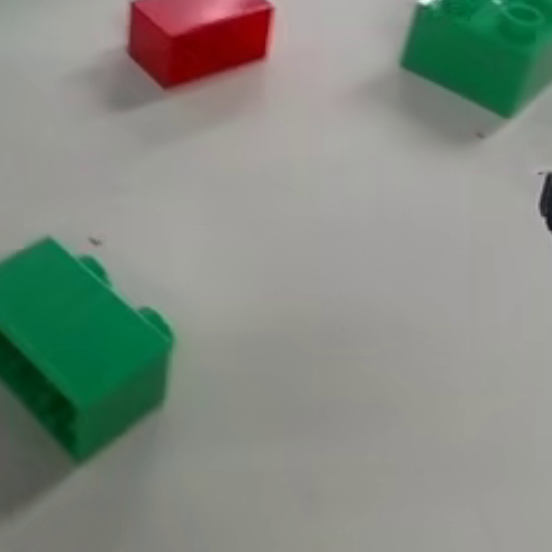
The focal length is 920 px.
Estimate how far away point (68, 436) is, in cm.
14.0
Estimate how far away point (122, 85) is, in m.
0.224
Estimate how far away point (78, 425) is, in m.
0.136
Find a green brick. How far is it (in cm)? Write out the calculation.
Pixel: (82, 357)
Edges: (11, 392), (114, 294)
Span in the image = sqrt((114 - 11)^2 + (392 - 294)^2) = 142 px
Physical span: about 2.3 cm
Depth = focal length * physical span / span in the image = 920 * 2.3 / 142 = 14.9 cm
